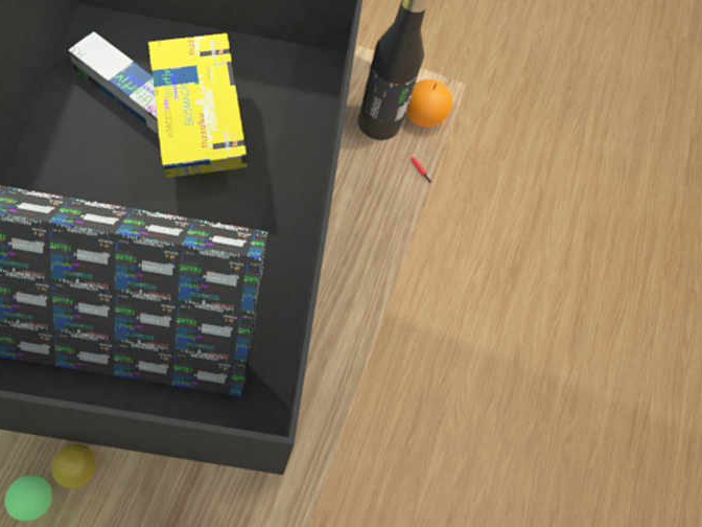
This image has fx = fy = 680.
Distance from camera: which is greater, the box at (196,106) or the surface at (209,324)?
box at (196,106)
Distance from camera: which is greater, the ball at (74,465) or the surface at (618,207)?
surface at (618,207)
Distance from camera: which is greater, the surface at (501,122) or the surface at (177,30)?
surface at (501,122)
